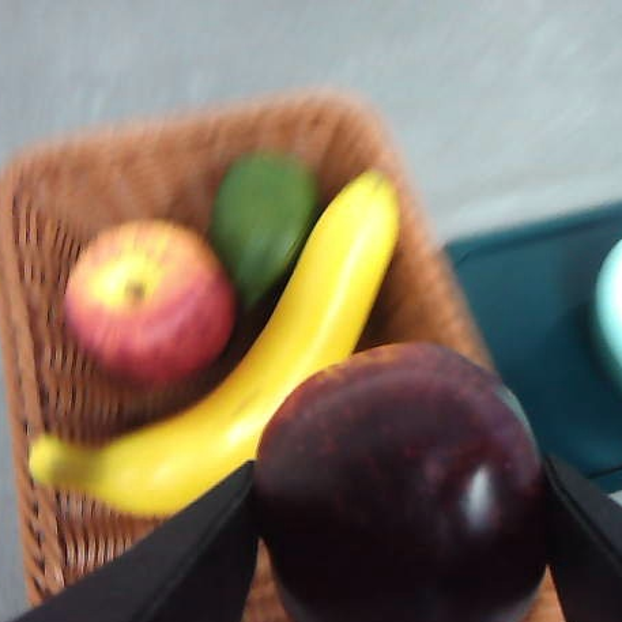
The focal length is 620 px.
Prompt: gripper to the yellow banana at (251, 383): go left or go right?
Response: My answer: left.

Prompt: gripper to the green fruit at (264, 219): go left or go right?
Response: My answer: left.

Prompt: gripper to the red apple at (150, 301): go left or go right?
Response: My answer: left.

Prompt: How far apart are the fingertips and the dark purple plum at (400, 497)?
Response: About 29 mm straight-line.

